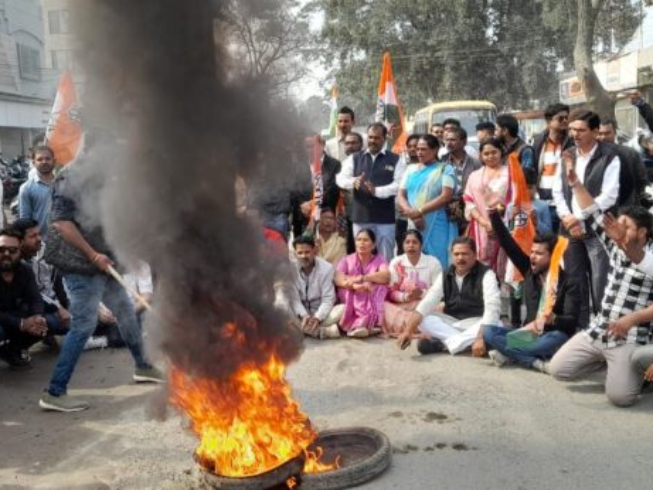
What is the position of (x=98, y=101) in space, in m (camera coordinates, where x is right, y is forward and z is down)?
(-1.24, 3.91, -0.78)

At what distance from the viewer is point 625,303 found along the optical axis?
17.1ft

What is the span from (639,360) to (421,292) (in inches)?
102

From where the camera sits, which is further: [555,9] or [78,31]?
[555,9]

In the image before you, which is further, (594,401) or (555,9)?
(555,9)

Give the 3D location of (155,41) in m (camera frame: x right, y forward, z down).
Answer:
(-0.86, 3.63, -1.02)

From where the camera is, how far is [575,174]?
20.4 ft

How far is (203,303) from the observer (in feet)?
13.1

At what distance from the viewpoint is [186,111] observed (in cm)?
375

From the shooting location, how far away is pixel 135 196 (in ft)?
12.8

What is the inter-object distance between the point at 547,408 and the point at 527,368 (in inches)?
36.8

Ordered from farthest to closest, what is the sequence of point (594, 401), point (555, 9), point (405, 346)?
point (555, 9) → point (405, 346) → point (594, 401)

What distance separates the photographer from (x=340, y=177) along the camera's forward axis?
828 centimetres

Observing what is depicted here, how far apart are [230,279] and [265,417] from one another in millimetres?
791

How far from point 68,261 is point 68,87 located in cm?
142

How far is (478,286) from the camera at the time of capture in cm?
695

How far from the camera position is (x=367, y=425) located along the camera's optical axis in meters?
4.86

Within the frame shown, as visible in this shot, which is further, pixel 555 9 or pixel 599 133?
pixel 555 9

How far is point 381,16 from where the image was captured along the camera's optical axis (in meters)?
31.8

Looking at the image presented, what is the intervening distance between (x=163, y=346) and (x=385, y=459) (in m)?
1.41

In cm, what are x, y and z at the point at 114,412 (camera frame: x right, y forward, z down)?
(-155, 524, 122)

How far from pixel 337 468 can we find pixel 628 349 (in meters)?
2.35

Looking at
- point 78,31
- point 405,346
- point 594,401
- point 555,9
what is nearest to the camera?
point 78,31
